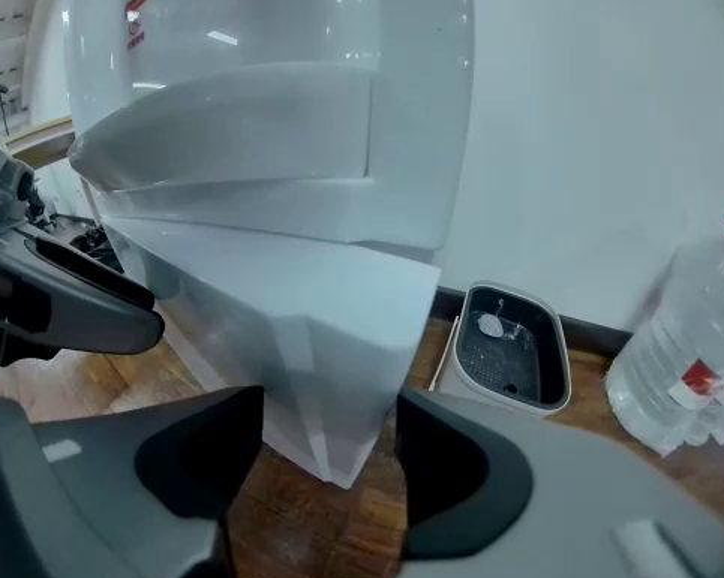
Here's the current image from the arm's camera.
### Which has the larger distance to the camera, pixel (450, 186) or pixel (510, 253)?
Pixel (510, 253).

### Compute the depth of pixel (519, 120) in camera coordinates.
~0.291 metres.

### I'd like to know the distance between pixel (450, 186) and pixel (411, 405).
~0.075 metres.

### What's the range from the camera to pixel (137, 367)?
~0.370 metres.

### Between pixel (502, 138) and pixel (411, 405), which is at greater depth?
Pixel (502, 138).

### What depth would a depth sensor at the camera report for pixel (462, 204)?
~0.401 metres.

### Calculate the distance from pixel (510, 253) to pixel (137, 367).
~0.876 metres.

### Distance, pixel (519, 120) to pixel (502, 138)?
~0.044 metres.

